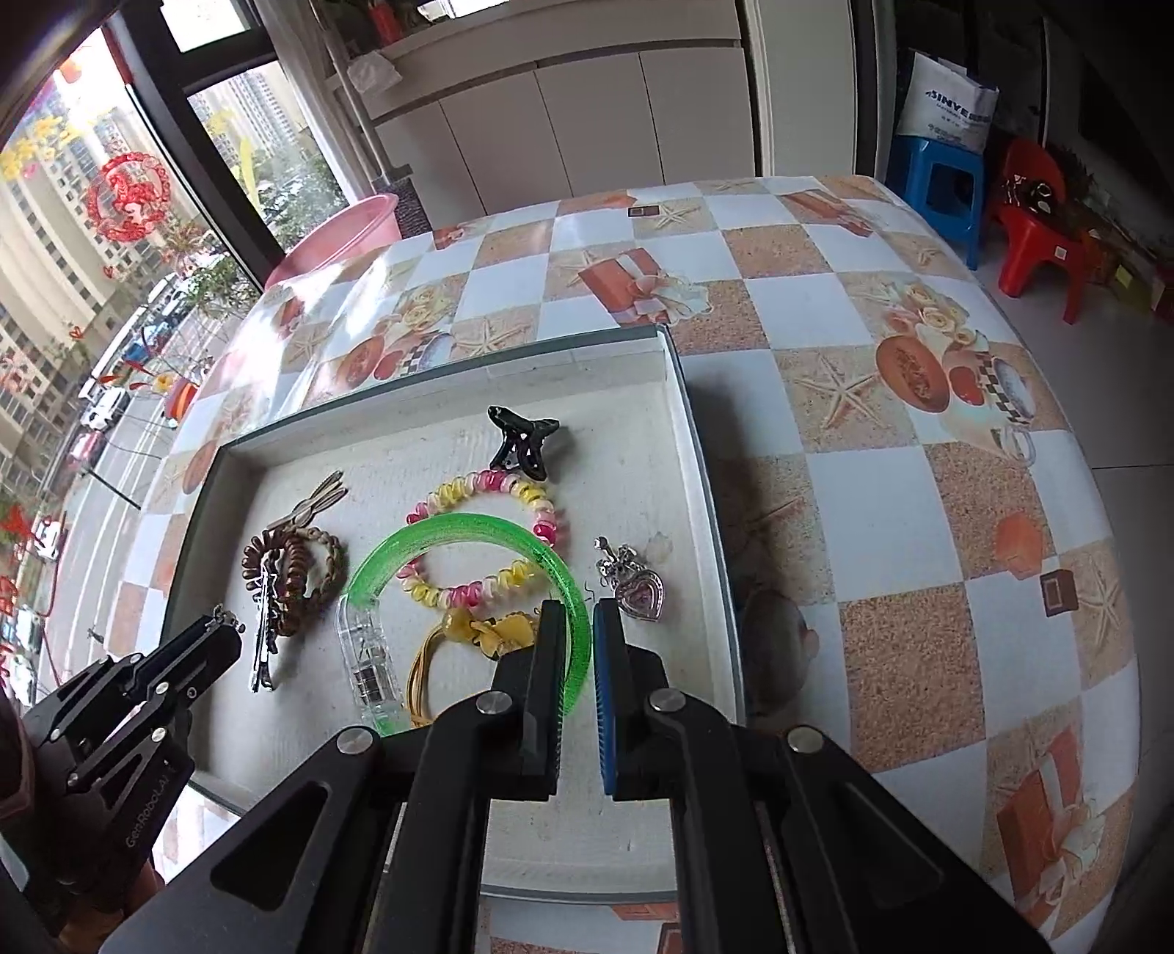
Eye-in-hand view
From the viewpoint of this photo, the heart pendant is six inches away.
From the viewpoint of this photo, the tray is seven inches away.
From the viewpoint of this photo, the small trinket at (519, 452) is seven inches away.
